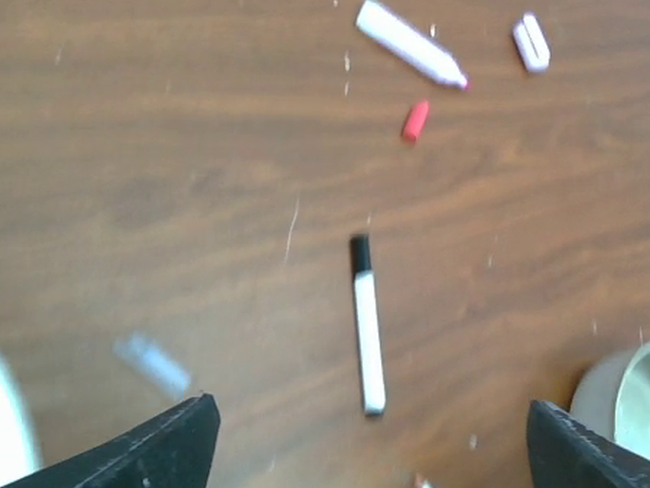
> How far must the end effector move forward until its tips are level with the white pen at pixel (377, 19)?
That'd be 364 mm.
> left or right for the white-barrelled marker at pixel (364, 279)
left
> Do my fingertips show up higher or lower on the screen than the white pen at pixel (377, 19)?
The fingertips are lower in the image.
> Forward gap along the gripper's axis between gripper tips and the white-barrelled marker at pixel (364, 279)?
It's 189 mm.
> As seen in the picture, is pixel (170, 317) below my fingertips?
No.
